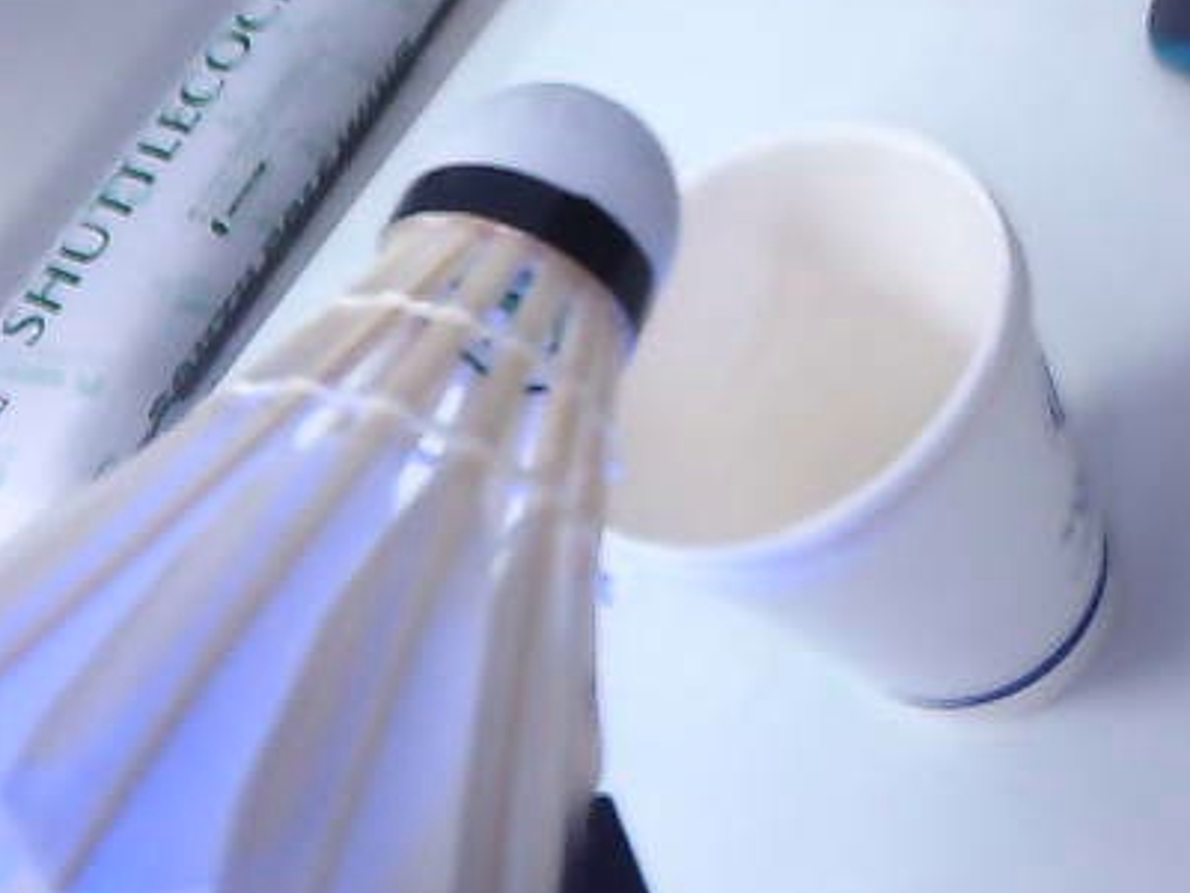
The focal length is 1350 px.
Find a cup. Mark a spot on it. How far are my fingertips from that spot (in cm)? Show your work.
Where the fingertips would meet: at (574, 817), depth: about 9.6 cm
Cup: at (917, 510), depth: about 17.1 cm
Forward = object depth - fingertip depth = 17.1 - 9.6 = 7.5 cm
Right of the fingertips: about 3.6 cm
Down from the fingertips: about -0.9 cm
Total distance = sqrt(forward^2 + right^2 + down^2) = sqrt(7.5^2 + 3.6^2 + (-0.9)^2) = 8.4 cm
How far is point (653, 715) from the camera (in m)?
0.270
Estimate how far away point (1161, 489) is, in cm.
24.5
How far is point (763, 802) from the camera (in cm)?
24.8
